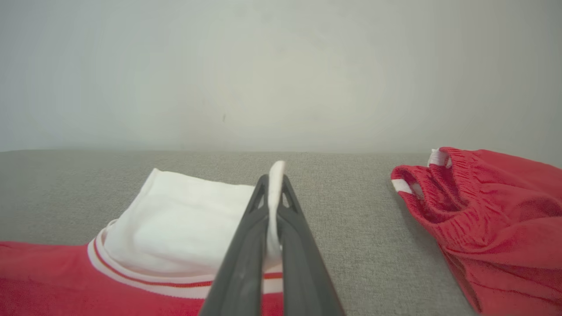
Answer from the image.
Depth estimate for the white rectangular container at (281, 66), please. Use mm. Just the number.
Not in the image
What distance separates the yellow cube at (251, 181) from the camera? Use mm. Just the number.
No yellow cube in this image
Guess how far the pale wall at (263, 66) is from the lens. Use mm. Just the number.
380
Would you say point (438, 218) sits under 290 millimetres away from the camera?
Yes
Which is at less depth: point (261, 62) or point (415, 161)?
point (415, 161)
